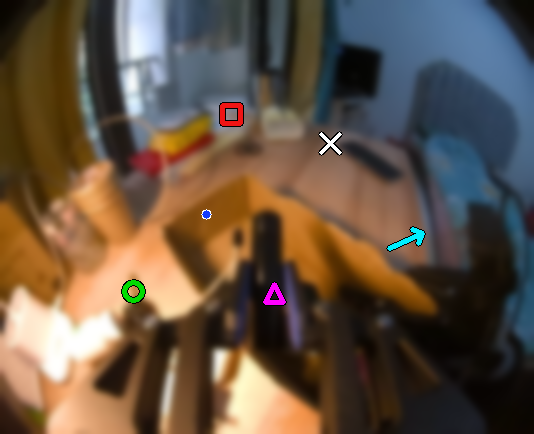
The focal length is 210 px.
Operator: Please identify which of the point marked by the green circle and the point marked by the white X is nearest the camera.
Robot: The point marked by the green circle
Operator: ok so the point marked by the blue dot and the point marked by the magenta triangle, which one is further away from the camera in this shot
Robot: The point marked by the blue dot
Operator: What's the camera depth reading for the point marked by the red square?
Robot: 48.9 cm
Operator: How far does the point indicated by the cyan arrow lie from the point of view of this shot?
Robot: 26.5 cm
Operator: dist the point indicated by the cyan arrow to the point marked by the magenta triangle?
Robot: 30.2 cm
